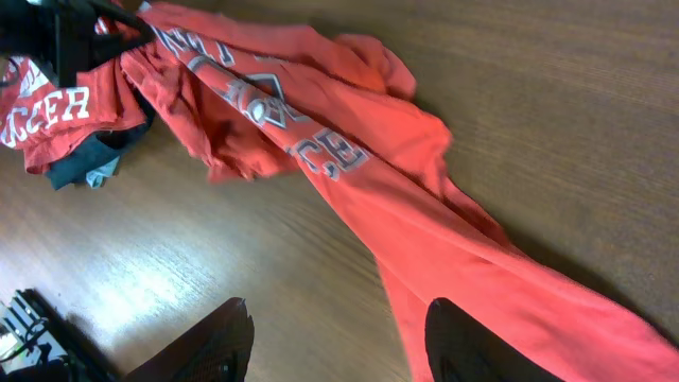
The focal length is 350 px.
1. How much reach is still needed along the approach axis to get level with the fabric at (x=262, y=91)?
33.8 cm
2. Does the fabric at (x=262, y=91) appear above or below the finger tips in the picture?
above
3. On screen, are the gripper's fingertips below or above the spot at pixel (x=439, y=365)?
above
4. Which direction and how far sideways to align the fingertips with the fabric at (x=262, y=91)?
left 8.8 cm
